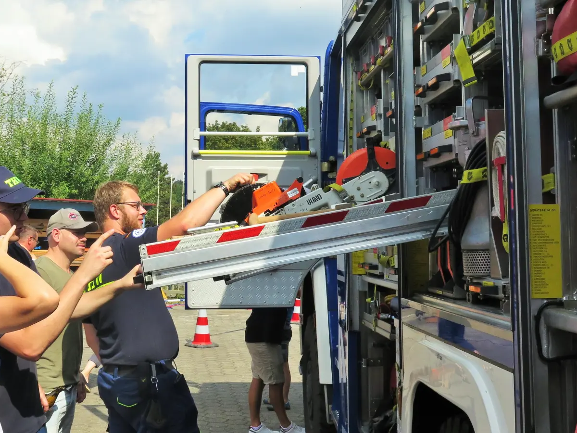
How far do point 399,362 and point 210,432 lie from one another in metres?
3.68

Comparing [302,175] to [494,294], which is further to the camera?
[302,175]

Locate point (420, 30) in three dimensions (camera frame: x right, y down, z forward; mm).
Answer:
(617, -872, 3238)

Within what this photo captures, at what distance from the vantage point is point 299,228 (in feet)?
8.52

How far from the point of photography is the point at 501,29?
2135 mm

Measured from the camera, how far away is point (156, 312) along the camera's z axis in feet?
11.9

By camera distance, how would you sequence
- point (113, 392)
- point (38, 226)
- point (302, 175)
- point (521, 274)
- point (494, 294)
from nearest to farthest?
point (521, 274) < point (494, 294) < point (113, 392) < point (302, 175) < point (38, 226)

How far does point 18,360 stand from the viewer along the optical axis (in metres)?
2.74

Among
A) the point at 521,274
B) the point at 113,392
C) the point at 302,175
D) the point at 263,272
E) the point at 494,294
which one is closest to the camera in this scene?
the point at 521,274

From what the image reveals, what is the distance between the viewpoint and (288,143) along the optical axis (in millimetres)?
6237

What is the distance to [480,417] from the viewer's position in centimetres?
207

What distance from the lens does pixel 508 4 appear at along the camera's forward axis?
1.99m

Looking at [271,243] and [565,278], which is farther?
[271,243]

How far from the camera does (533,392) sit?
1.85m

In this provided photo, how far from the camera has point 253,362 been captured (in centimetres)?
614

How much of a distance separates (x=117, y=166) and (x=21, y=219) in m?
24.8

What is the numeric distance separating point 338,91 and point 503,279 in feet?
10.7

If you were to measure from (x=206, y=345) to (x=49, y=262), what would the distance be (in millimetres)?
7094

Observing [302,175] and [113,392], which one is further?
[302,175]

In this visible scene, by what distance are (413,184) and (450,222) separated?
0.67 m

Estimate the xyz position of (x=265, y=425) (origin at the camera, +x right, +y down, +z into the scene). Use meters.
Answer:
(-0.22, 1.97, 6.48)

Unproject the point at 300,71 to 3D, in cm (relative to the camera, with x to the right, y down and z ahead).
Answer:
(10, -128, 607)

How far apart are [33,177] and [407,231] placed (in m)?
24.8
